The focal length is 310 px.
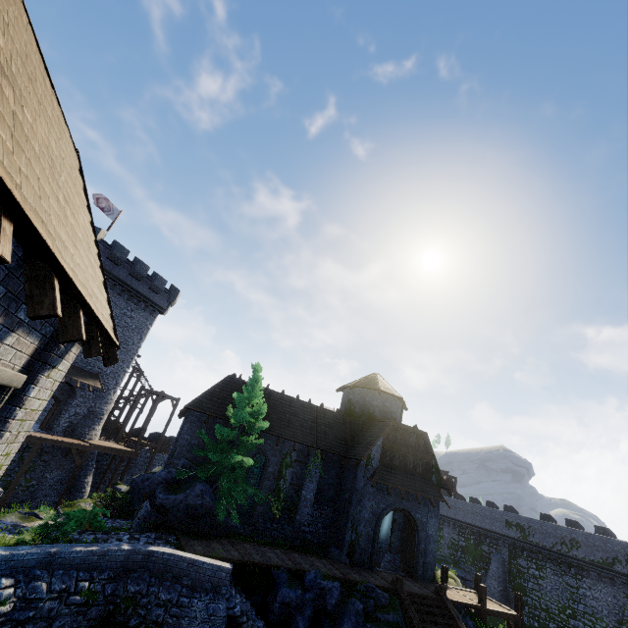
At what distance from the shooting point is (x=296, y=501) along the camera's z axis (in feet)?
70.5

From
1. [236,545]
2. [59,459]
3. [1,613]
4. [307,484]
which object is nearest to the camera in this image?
[1,613]

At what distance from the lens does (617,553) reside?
2900 cm

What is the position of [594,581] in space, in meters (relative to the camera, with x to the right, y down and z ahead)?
(26.84, 25.61, 30.08)

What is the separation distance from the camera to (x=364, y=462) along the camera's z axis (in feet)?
69.9

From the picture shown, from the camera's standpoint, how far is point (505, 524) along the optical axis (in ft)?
127

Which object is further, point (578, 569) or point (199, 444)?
point (578, 569)

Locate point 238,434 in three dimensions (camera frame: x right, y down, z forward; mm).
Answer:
(-4527, 7250, 18938)

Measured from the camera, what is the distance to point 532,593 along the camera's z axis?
1341 inches

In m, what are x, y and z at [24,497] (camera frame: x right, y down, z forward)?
(-22.41, 14.22, 24.27)

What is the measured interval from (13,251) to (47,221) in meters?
0.62

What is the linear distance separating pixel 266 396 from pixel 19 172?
73.7 ft

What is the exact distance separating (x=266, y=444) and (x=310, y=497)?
4.74m

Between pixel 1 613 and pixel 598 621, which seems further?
pixel 598 621

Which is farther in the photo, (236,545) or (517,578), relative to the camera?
(517,578)

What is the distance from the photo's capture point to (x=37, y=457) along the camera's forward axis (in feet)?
83.3

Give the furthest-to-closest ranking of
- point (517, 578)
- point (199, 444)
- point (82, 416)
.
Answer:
1. point (517, 578)
2. point (82, 416)
3. point (199, 444)

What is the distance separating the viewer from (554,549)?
33.3 metres

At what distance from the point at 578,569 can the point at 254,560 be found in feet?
120

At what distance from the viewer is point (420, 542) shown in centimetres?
2059

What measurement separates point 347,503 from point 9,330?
22.4 m

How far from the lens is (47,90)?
493 cm

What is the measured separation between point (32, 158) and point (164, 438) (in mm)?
44472
